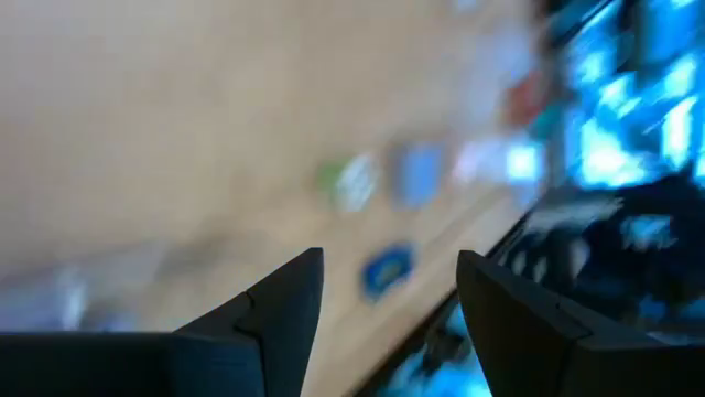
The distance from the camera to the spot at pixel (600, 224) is 0.630 metres.
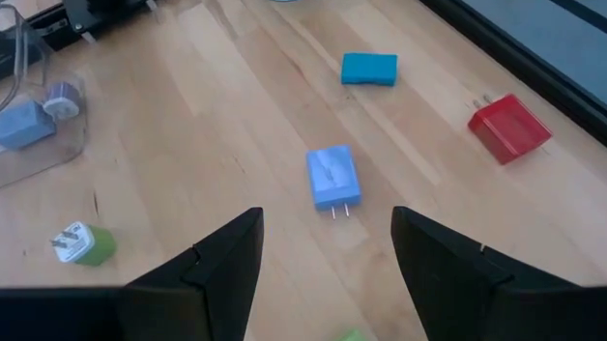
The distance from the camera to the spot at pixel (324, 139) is 0.352 metres.
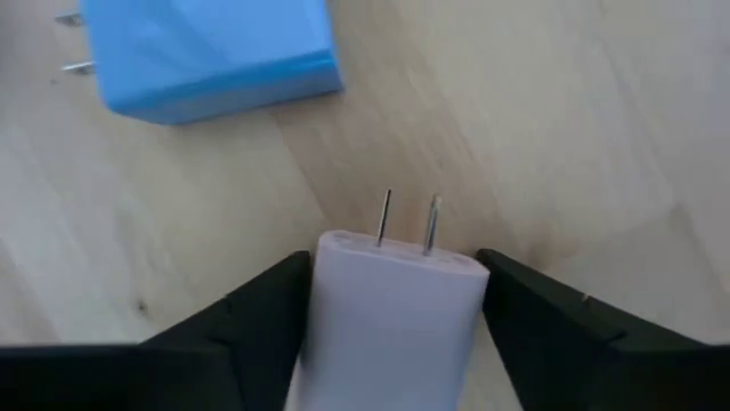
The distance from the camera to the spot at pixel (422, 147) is 0.106 metres.
